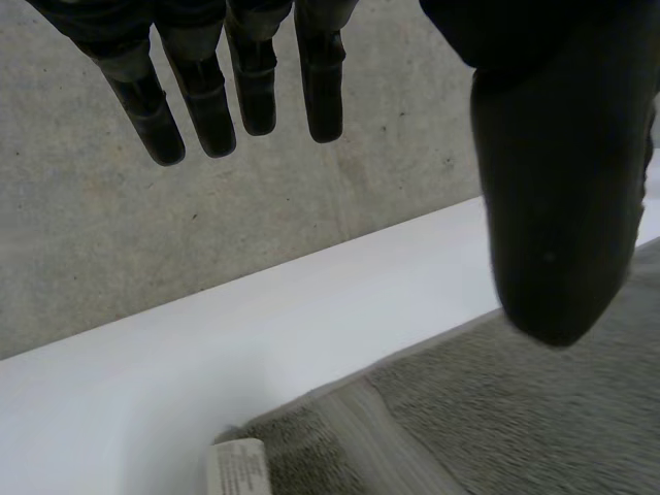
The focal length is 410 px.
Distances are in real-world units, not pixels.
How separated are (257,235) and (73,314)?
24.8 centimetres

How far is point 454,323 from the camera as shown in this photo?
39.5 centimetres

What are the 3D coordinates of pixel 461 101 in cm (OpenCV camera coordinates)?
(21.9, -25.1, 67.6)

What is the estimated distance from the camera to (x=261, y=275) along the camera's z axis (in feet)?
1.861

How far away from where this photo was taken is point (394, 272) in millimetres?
493

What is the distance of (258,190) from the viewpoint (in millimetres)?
562

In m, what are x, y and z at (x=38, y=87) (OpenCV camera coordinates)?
(-0.321, -0.180, 0.440)

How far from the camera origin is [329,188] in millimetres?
606

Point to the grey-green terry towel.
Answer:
(536,414)

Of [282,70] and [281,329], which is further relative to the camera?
[282,70]

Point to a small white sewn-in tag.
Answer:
(239, 469)

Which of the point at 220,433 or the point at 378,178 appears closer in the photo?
the point at 220,433

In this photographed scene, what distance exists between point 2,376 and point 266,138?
1.351 feet

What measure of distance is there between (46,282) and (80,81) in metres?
0.236

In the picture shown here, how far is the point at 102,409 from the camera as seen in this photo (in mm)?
366

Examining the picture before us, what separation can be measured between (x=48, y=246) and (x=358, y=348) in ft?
1.250

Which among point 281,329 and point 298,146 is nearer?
point 281,329

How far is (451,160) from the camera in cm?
69.0

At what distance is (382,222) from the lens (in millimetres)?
654
